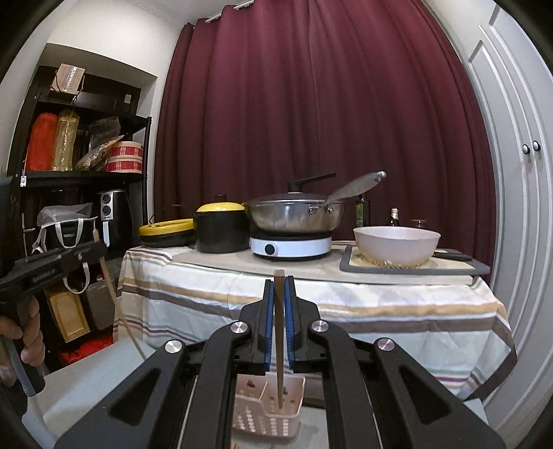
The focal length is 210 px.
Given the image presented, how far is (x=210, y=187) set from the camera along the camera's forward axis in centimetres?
108.6

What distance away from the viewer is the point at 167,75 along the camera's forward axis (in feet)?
3.35

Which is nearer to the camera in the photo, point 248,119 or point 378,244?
point 378,244

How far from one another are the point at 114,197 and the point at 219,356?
1131 mm

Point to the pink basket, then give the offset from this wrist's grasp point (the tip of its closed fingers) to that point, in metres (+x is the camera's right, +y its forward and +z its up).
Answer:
(268, 411), offset (-0.017, 0.105, -0.233)

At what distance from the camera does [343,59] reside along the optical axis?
721 millimetres

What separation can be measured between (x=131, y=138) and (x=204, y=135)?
529 mm

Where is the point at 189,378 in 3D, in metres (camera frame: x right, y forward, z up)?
(-0.034, 0.062, -0.056)

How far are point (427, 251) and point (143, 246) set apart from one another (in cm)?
101.0

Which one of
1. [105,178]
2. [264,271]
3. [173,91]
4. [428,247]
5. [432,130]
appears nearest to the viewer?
[428,247]

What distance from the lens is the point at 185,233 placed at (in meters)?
0.79

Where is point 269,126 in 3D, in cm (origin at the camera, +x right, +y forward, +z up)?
(-4.5, 93.7, 51.3)

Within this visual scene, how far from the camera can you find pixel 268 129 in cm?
94.3

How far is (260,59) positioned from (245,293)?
116.1 centimetres

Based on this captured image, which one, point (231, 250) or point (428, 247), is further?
point (231, 250)

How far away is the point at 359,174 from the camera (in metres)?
0.83

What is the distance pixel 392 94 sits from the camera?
702mm

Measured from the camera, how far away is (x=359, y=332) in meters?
0.37

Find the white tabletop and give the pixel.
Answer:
[87,387]
